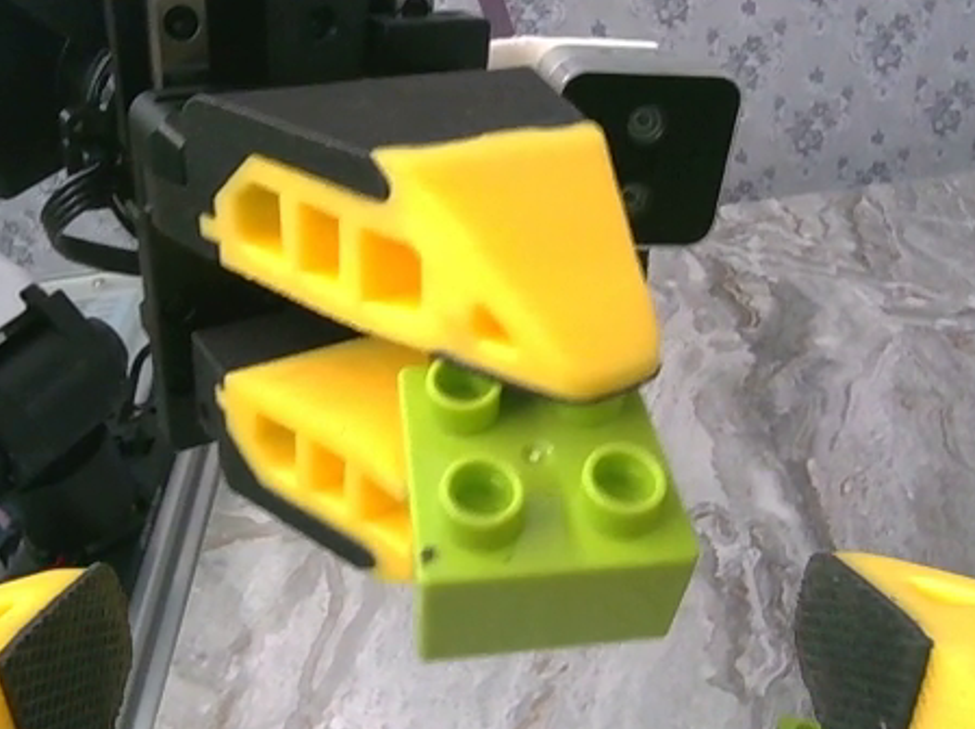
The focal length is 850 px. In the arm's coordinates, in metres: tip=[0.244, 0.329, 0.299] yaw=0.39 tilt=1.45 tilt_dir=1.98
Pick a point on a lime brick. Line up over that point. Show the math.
Lime brick: at (561, 545)
Where the gripper would land: (459, 601)
Gap right in the picture ~ 0.011 m
Gap up in the picture ~ 0.003 m
Picture right, in the arm's axes = (cos(yaw), sin(yaw)) = (cos(0.39), sin(0.39)) = (0.925, 0.380)
Picture up, in the arm's axes = (-sin(yaw), cos(yaw)) = (-0.380, 0.925)
Move = gap right * picture right + gap up * picture up = 0.011 * (0.925, 0.380) + 0.003 * (-0.380, 0.925) = (0.009, 0.007) m
New position = tip + move = (0.244, 0.329) + (0.009, 0.007) = (0.253, 0.336) m
Length of the move = sqrt(0.009**2 + 0.007**2) = 0.011 m
Lined up already (within 0.02 m)? 0.011 < 0.02, so yes
